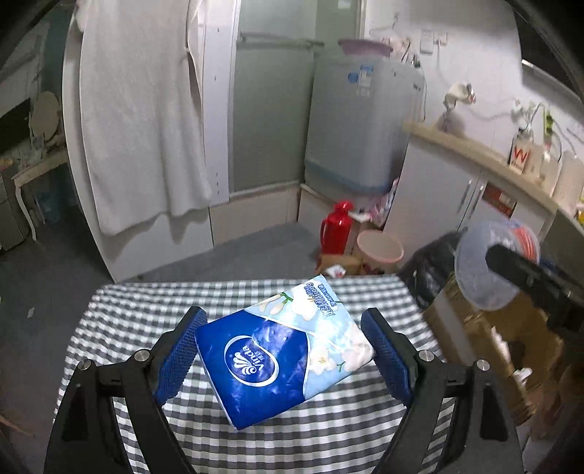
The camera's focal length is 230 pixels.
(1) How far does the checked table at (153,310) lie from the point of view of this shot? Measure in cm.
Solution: 30.0 centimeters
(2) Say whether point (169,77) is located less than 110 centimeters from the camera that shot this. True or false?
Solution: True
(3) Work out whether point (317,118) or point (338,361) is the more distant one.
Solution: Point (317,118)
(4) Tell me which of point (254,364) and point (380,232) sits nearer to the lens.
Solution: Point (254,364)
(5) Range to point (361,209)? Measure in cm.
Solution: 108.3 centimeters
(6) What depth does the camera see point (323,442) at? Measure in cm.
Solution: 17.9 centimeters
